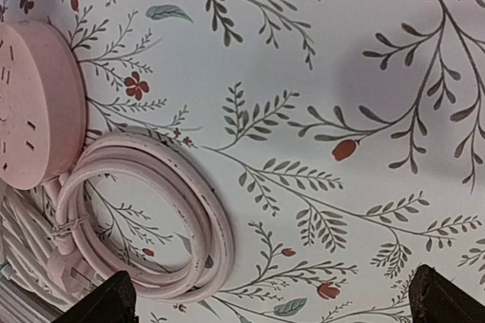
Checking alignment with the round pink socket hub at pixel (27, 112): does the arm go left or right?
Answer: left
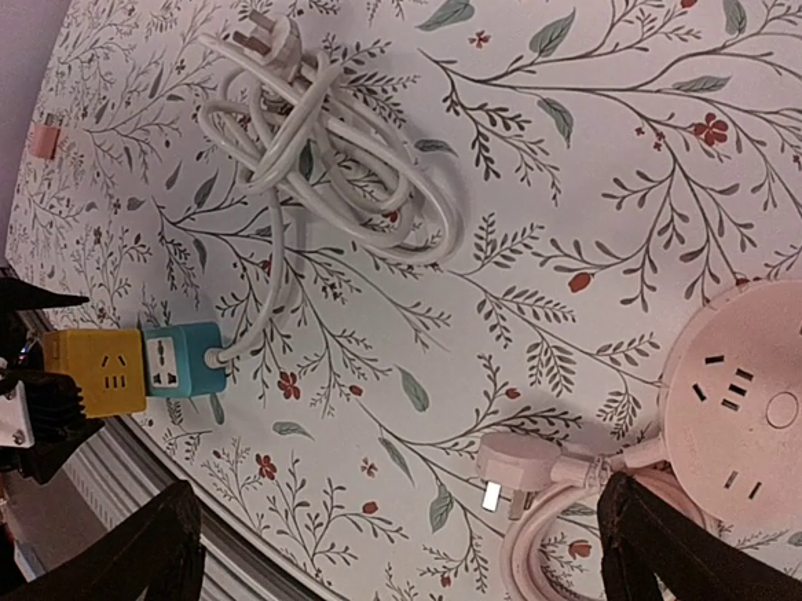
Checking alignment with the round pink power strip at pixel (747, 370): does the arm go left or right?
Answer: right
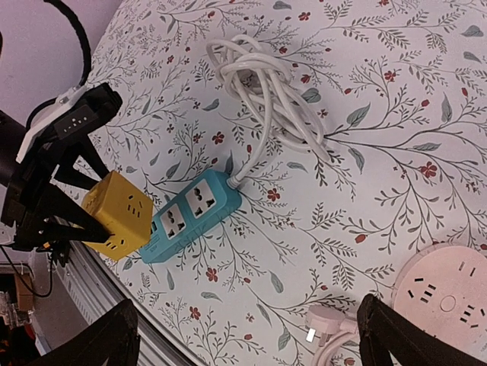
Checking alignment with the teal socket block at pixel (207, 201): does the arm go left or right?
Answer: left
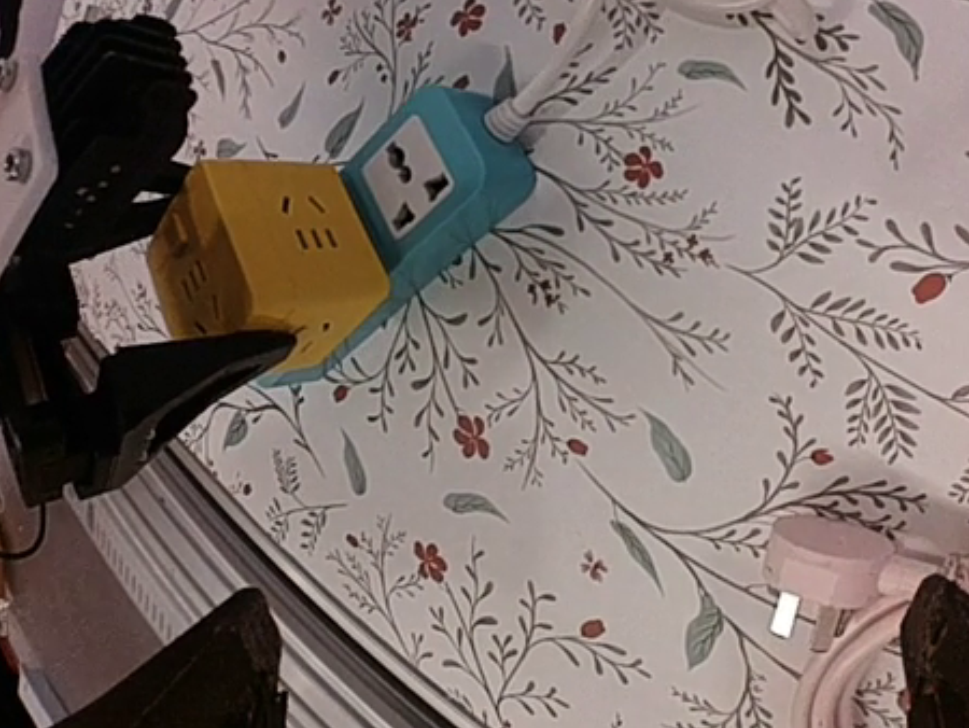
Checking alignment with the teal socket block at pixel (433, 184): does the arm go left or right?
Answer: left
